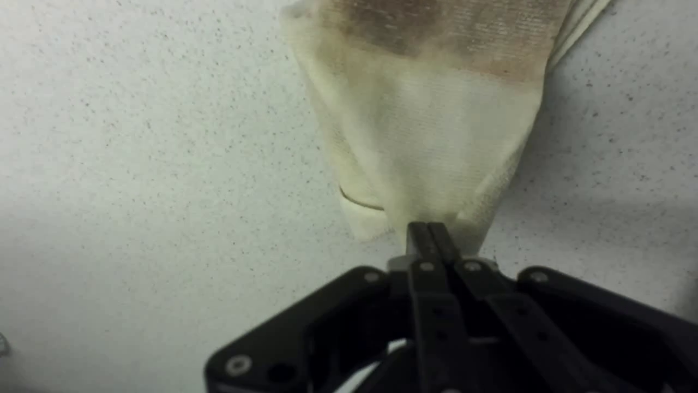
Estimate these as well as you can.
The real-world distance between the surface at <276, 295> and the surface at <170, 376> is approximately 22.8 centimetres.
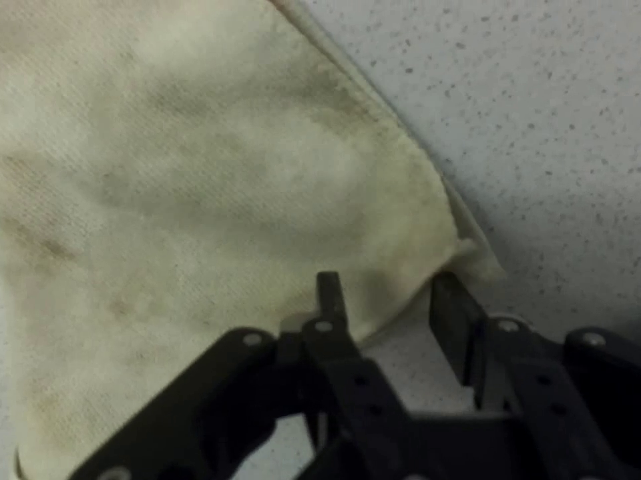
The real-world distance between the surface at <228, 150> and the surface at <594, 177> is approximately 14.0 centimetres.
